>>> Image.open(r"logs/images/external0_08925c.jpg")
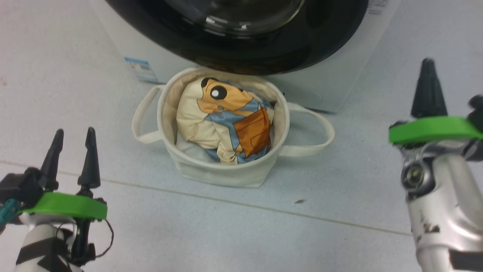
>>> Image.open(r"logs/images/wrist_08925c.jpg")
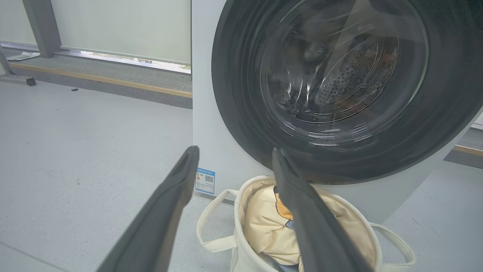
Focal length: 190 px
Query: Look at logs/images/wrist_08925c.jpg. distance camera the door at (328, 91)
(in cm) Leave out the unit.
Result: 42.3
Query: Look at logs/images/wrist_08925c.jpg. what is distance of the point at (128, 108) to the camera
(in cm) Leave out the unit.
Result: 121.4
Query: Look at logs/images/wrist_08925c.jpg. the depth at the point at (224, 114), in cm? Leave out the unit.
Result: 43.2
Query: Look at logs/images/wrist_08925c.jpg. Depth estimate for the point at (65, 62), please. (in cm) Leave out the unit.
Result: 145.6
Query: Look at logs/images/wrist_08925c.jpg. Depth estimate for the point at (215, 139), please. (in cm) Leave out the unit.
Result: 51.9
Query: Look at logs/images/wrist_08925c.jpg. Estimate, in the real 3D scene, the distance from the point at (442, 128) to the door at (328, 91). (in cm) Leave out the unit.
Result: 21.9
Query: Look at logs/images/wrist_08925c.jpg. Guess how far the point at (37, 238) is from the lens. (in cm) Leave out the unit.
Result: 48.4
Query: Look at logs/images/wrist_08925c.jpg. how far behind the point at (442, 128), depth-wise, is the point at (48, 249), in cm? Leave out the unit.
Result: 13.4
